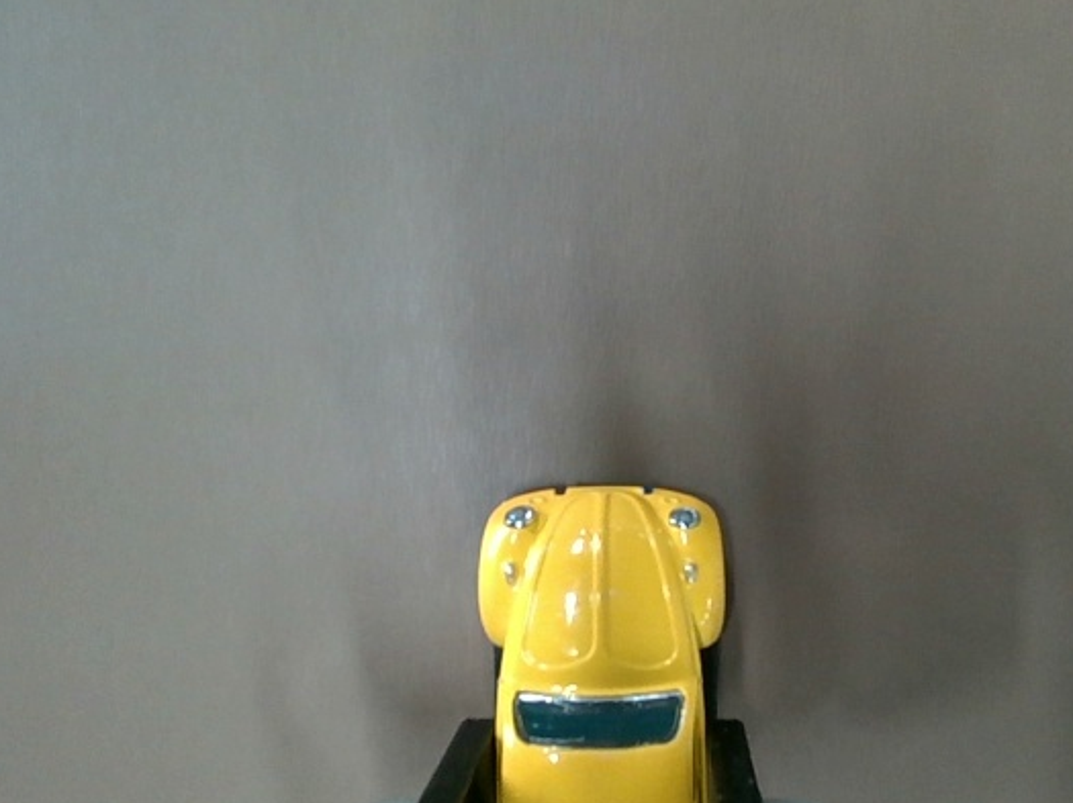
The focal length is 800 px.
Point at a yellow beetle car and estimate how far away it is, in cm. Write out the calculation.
Position in the image: (599, 577)
Edge pixels: (495, 715), (706, 715)
Size in the image = 706 - 495 = 211 px
Physical size: about 3.7 cm
Distance = focal length * physical size / size in the image = 800 * 3.7 / 211 = 14.0 cm
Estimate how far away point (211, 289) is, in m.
0.16
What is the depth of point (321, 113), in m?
0.16
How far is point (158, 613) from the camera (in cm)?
16.6
